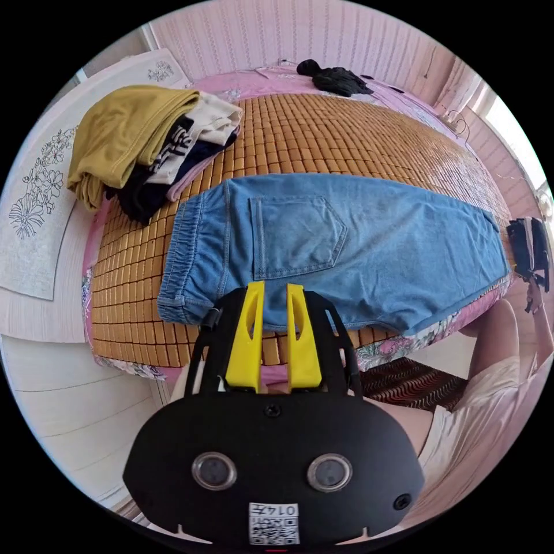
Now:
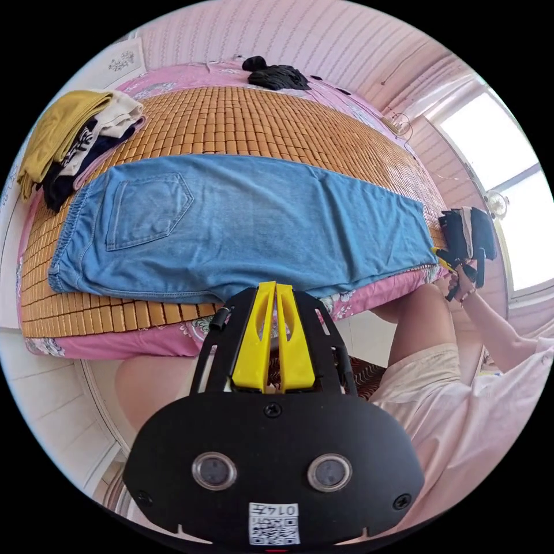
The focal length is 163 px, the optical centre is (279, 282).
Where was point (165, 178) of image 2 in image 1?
[310, 200]
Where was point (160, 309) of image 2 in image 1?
hidden
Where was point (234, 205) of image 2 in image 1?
[382, 234]
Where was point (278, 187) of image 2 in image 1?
[407, 214]
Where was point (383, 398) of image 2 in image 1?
[467, 404]
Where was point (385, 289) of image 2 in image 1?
[476, 308]
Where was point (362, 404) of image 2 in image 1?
on the gripper
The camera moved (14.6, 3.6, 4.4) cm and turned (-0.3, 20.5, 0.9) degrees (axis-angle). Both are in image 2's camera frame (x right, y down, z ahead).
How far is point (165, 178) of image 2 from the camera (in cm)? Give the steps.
Same point in image 1: (310, 200)
Lens distortion: too large to triangulate
Estimated depth ≈ 19.6 cm
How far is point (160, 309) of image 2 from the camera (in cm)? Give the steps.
Same point in image 1: hidden, so can't triangulate
Estimated depth ≈ 18.3 cm
